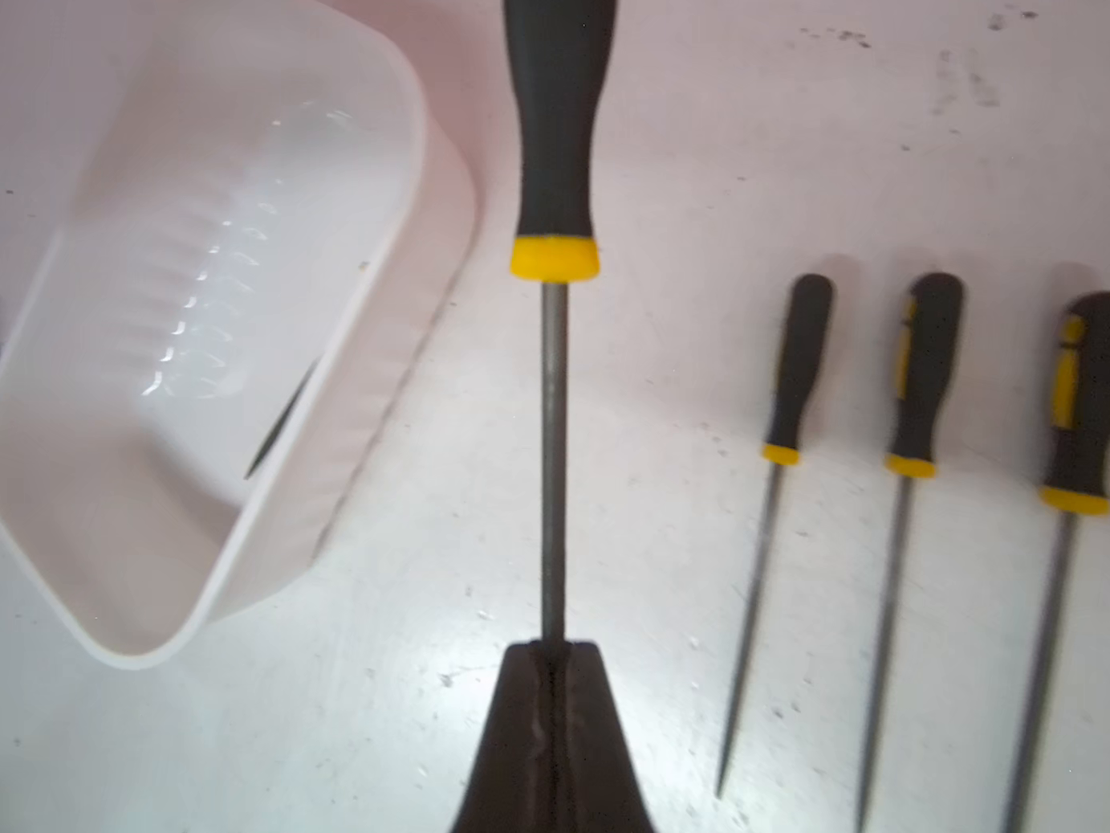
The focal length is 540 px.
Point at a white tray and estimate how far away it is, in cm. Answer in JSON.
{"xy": [260, 250], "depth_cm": 28.7}
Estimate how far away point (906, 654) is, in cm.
18.0
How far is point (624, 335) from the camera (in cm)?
22.3
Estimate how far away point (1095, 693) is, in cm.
16.4
